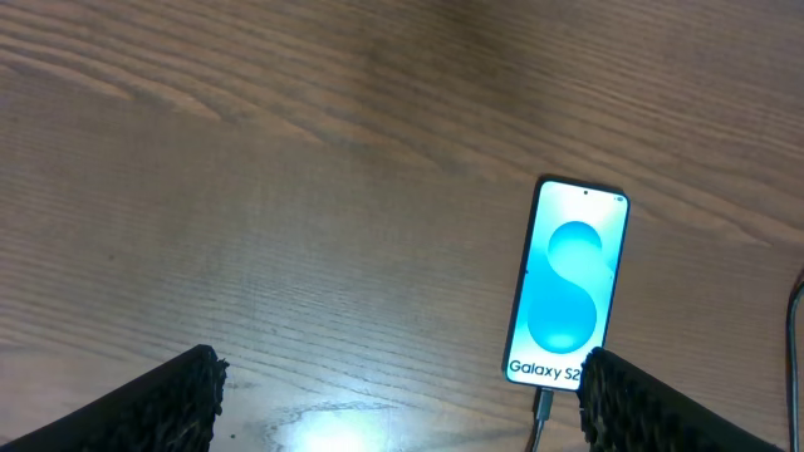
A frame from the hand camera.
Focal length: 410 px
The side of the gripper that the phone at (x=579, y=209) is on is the right.
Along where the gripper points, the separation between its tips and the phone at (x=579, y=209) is 21.2 cm.
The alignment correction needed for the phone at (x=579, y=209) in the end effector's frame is 13.2 cm to the right and 5.1 cm down.
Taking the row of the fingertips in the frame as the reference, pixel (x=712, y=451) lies below it.
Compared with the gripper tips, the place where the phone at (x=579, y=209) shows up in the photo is higher.
